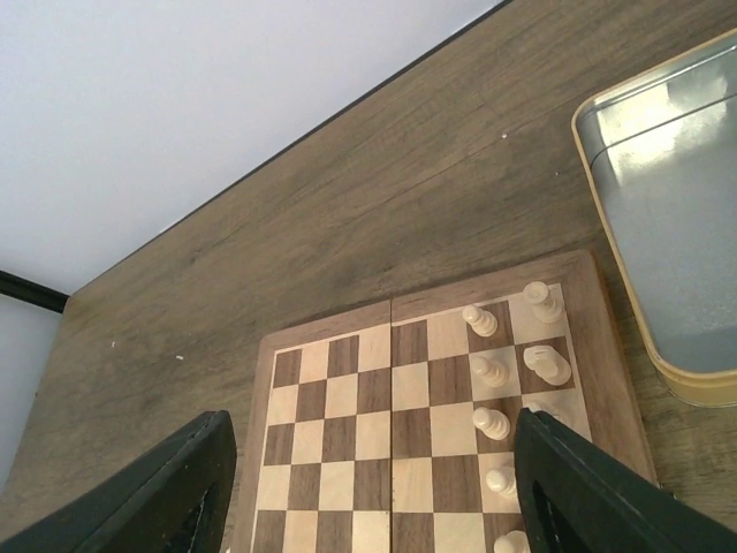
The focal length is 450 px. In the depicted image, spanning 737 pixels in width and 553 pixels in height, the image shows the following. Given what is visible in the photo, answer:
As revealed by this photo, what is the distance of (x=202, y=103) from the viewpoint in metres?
0.559

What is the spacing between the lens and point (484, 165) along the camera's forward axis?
0.383m

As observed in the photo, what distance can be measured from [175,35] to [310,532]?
50.7 centimetres

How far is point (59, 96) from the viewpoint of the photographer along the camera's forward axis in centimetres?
53.5

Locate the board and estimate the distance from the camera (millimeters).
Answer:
[334,403], 336 millimeters

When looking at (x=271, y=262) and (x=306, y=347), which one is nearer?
(x=306, y=347)

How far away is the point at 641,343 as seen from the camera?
258 mm

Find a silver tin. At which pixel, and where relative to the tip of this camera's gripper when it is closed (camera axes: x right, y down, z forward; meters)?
(679, 206), offset (0.194, -0.078, 0.181)

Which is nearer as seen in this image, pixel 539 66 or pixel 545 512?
pixel 545 512

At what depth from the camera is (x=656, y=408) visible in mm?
241

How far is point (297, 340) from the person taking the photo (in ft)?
1.274

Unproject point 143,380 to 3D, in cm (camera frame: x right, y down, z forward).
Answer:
(-27.7, 12.9, 55.4)

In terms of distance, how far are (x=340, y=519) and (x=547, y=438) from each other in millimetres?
258

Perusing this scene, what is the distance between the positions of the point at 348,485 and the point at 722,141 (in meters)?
0.326

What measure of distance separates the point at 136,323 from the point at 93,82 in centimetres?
31.2

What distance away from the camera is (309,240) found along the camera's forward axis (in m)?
0.479

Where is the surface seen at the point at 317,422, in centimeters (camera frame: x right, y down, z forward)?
(-3.7, 11.0, 33.8)

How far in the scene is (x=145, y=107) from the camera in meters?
0.557

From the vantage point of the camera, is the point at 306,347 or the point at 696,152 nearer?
the point at 696,152
